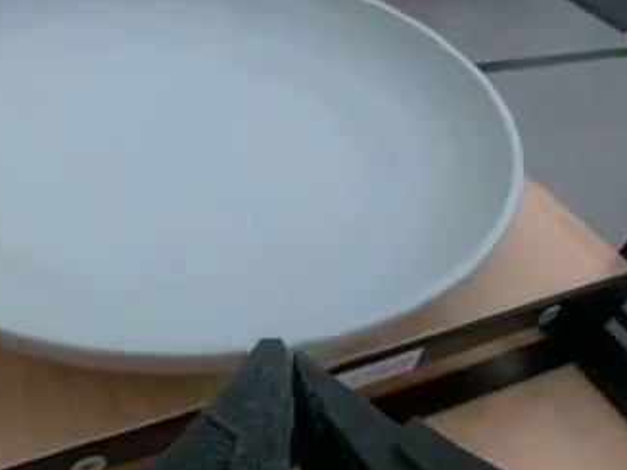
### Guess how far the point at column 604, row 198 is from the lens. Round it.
184 cm

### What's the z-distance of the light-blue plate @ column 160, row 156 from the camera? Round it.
19 cm

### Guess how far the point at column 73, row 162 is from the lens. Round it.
18 cm

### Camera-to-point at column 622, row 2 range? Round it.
300 cm

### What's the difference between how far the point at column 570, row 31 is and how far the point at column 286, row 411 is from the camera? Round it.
262 cm

